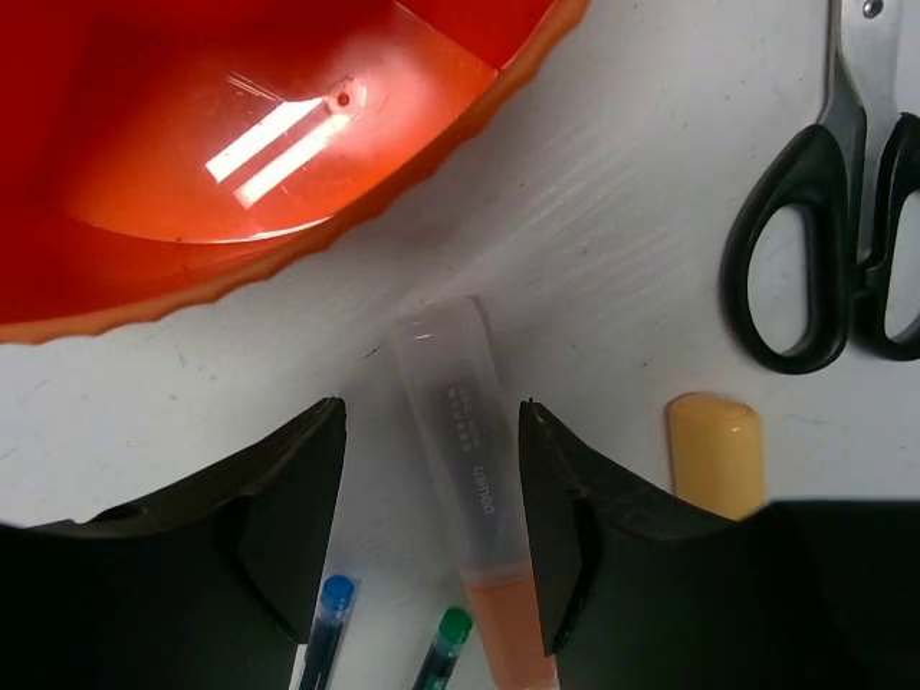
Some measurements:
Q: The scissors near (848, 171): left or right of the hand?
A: right
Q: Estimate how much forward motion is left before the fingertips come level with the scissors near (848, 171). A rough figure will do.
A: roughly 0.04m
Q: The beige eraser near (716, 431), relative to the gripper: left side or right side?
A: right
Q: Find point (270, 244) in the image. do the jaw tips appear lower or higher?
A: lower
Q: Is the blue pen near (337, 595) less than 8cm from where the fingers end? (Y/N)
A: Y
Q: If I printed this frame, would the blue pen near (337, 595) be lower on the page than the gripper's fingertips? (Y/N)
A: Y
